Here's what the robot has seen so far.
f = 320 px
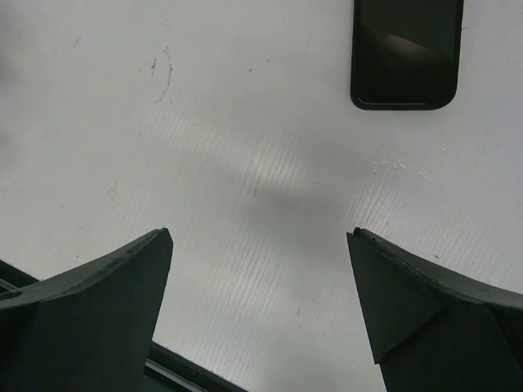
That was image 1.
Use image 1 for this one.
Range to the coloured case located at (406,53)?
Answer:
23.4 centimeters.
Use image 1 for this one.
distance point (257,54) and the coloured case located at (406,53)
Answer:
11.5 centimeters.
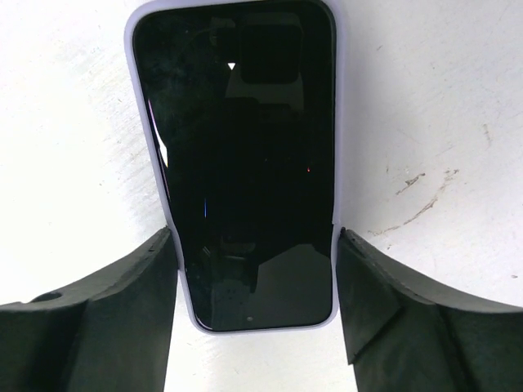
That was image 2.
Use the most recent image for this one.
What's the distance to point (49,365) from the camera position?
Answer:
5.5 centimeters.
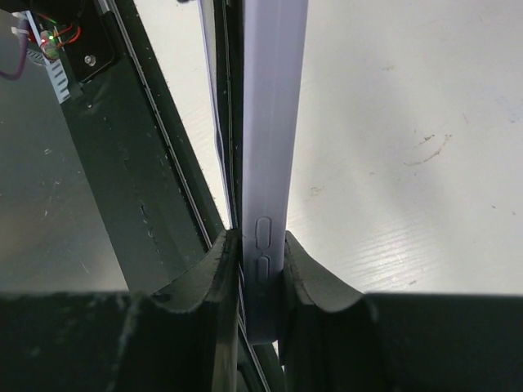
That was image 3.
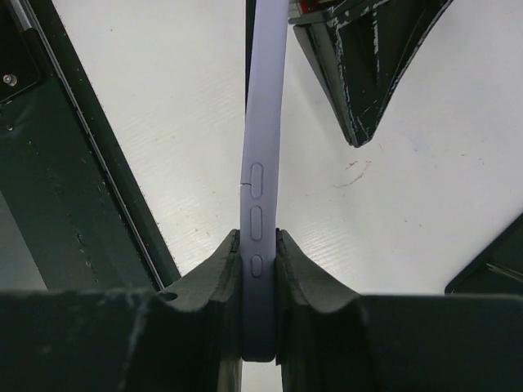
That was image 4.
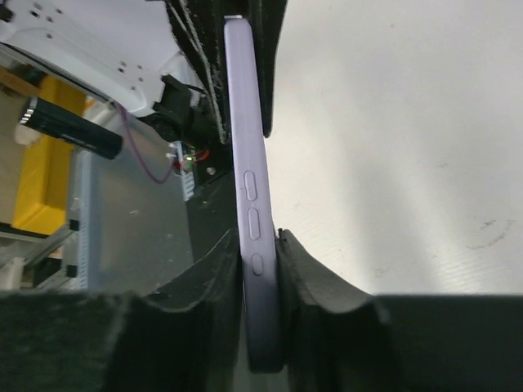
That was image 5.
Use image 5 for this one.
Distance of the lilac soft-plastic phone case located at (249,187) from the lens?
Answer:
11.5 centimeters.
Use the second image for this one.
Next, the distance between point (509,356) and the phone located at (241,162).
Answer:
9.9 centimeters.
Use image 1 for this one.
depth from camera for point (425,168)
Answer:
24.6 centimeters.
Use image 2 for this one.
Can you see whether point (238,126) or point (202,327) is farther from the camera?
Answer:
Point (202,327).
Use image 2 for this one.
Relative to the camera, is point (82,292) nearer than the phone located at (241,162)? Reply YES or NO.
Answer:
YES.
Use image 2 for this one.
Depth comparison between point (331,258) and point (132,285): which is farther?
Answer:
Point (331,258).
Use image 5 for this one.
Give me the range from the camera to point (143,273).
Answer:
59.4 centimeters.
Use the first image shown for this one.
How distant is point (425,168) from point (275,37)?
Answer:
16.0 centimeters.
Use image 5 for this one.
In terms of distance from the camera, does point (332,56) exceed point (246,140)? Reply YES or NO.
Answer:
YES.
